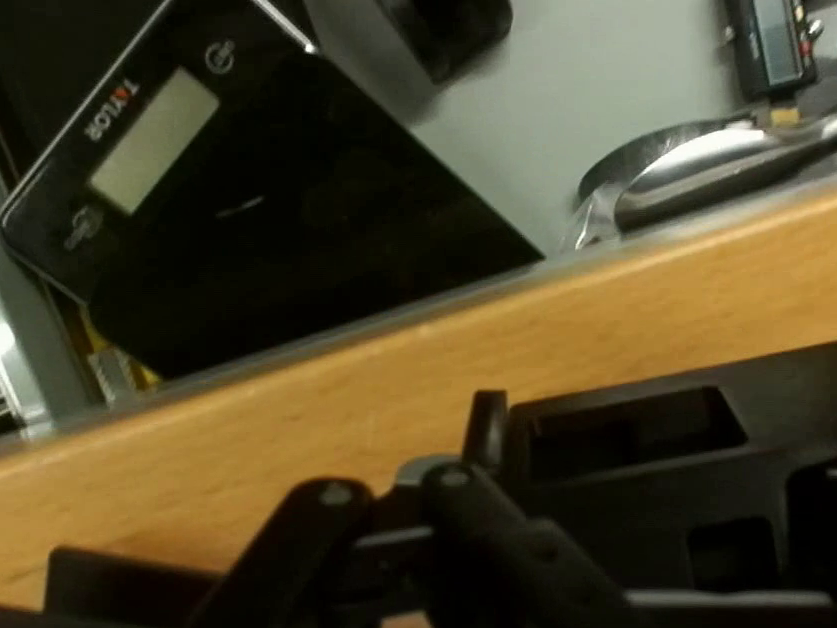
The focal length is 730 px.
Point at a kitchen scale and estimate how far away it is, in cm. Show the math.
Location: (234, 209)
Edge pixels: (140, 360), (374, 103)
Span in the image = sqrt((374 - 140)**2 + (360 - 103)**2) = 348 px
True span ~ 14.8 cm
Depth = focal length * true span / span in the image = 730 * 14.8 / 348 = 31.0 cm
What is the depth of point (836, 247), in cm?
20.6
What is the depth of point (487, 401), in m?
0.155
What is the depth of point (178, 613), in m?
0.203
